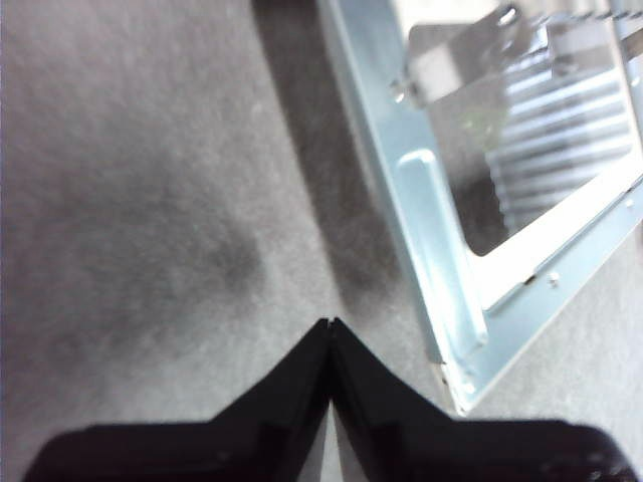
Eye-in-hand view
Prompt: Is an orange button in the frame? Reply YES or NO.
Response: NO

Prompt: Estimate the camera's range to the spot at pixel x=1, y=140. A rough figure will do.
Response: I'd say 11 centimeters.

Prompt: Identify the one closer to the camera: the spot at pixel x=328, y=217 or the spot at pixel x=132, y=285.
Response: The spot at pixel x=132, y=285 is nearer.

Prompt: Give a pixel on the oven door, and its distance along the optical axis in cm.
Response: x=442, y=261, 15 centimeters

